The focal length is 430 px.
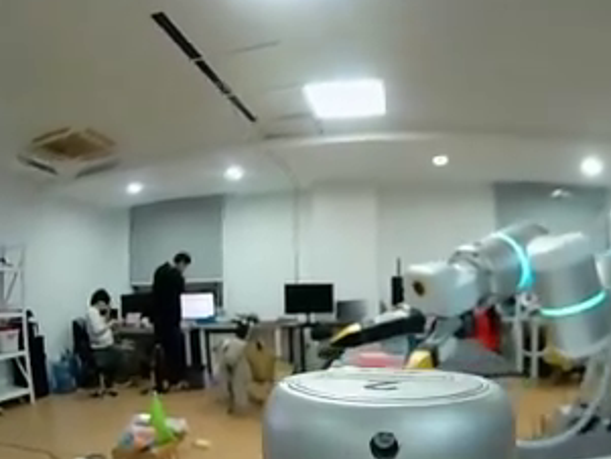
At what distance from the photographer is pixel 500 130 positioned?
3754 mm

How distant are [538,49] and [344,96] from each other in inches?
59.47

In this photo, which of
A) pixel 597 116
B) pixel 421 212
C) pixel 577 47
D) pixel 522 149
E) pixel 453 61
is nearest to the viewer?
pixel 577 47

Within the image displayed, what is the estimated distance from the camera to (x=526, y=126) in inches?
141.16

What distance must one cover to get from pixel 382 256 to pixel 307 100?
212.4 cm

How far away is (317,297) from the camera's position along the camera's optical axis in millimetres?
4526

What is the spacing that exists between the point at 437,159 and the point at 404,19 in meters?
2.364

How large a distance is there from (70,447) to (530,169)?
5273mm

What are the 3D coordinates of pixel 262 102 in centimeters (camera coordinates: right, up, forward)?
(-37.9, 104.8, 345.1)

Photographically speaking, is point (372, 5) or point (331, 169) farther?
point (331, 169)

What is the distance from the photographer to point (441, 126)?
3.829m

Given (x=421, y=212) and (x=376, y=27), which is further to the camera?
(x=421, y=212)

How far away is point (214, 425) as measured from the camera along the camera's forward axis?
3.279 metres

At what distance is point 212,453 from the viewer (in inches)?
103.42

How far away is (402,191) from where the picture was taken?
4905 millimetres

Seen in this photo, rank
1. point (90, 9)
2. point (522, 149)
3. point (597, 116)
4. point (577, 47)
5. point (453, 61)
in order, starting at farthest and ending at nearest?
point (522, 149) → point (597, 116) → point (453, 61) → point (577, 47) → point (90, 9)

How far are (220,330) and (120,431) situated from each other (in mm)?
1778

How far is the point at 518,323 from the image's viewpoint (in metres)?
4.193

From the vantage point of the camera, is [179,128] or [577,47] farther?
[179,128]

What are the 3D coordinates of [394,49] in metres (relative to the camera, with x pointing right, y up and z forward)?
(0.529, 1.205, 2.635)

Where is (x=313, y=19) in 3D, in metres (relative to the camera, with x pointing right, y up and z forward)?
(-0.008, 1.241, 2.329)

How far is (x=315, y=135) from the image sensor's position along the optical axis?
13.543ft

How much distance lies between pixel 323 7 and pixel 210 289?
12.102 feet
